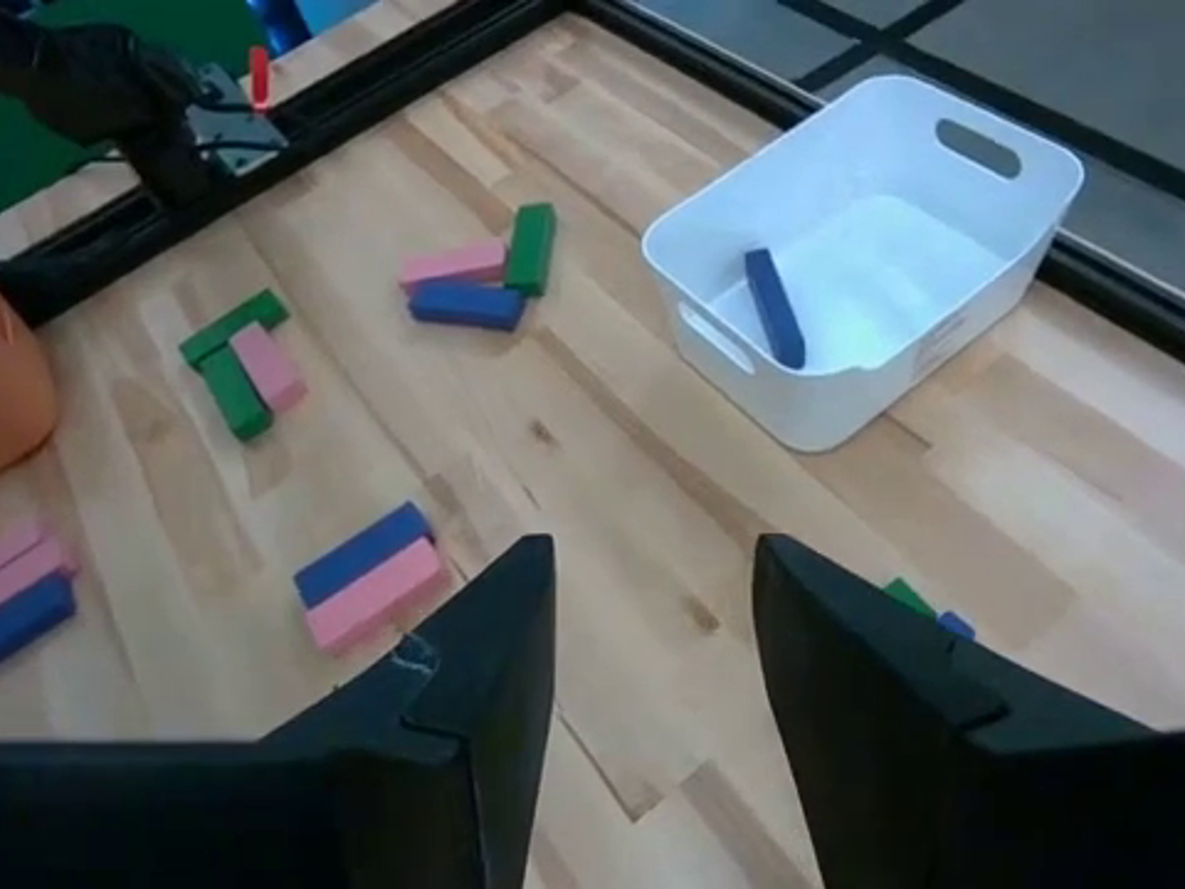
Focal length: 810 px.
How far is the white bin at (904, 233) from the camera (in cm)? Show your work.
Physical size ≈ 15.1 cm
Edges: (785, 137), (954, 350)
Apparent size = √((954 - 785)² + (350 - 137)²) = 272 px
Distance from the camera = focal length · physical size / apparent size = 810 · 15.1 / 272 = 45.0 cm
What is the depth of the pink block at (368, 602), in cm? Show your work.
Physical size ≈ 7.5 cm
Edges: (313, 638), (438, 558)
Apparent size = √((438 - 313)² + (638 - 558)²) = 148 px
Distance from the camera = focal length · physical size / apparent size = 810 · 7.5 / 148 = 41.0 cm
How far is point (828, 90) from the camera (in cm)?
191.1
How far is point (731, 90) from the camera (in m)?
0.597
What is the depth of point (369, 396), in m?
0.511
